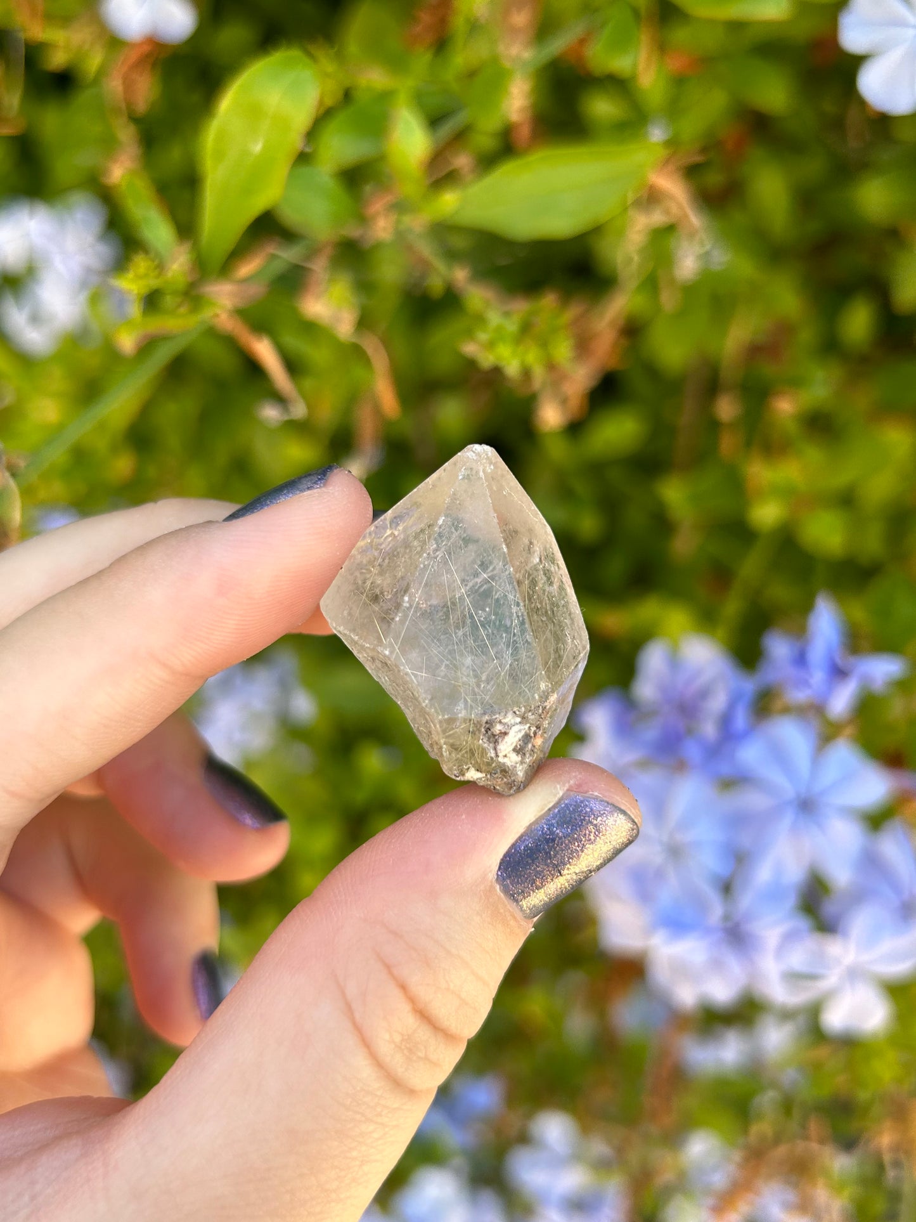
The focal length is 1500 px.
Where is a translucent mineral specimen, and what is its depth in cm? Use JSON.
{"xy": [468, 619], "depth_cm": 17.3}
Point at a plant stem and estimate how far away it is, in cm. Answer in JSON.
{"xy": [109, 401], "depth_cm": 20.6}
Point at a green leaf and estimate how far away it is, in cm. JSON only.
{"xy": [254, 148], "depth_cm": 19.3}
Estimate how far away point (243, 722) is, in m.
0.309
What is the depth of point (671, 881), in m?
0.208
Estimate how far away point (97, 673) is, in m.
0.180
